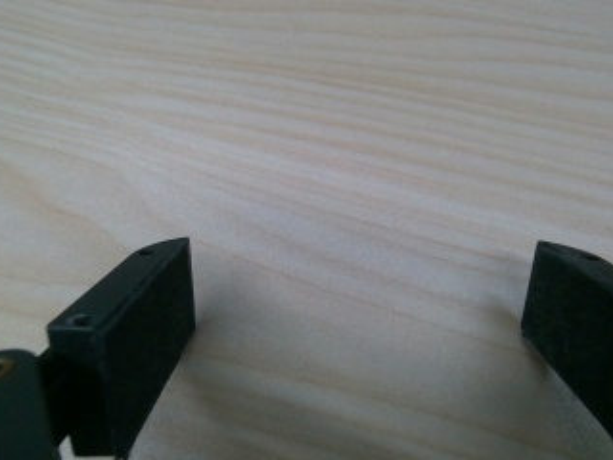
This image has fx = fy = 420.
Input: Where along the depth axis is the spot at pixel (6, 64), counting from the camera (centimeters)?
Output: Roughly 14.9 cm.
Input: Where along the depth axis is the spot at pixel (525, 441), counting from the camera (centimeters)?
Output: Roughly 8.7 cm.
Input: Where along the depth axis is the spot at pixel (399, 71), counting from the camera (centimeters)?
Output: Roughly 14.4 cm.
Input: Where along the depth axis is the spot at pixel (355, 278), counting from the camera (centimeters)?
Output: Roughly 10.7 cm.
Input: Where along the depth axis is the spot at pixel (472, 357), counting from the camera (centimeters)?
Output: Roughly 9.6 cm.
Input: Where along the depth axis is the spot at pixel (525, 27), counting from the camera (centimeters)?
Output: Roughly 15.4 cm.
